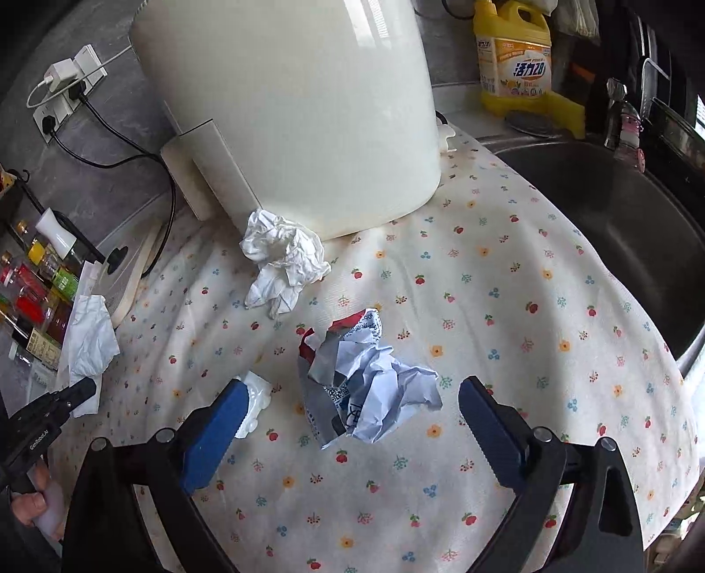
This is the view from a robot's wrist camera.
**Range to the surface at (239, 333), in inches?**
7.8 inches

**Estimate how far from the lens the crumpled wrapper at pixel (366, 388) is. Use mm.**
109 millimetres

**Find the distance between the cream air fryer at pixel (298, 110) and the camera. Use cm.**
12.9 centimetres

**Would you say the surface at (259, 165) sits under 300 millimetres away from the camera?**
Yes

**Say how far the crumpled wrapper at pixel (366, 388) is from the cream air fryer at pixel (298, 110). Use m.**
0.155 metres

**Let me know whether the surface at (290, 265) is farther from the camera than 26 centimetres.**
No

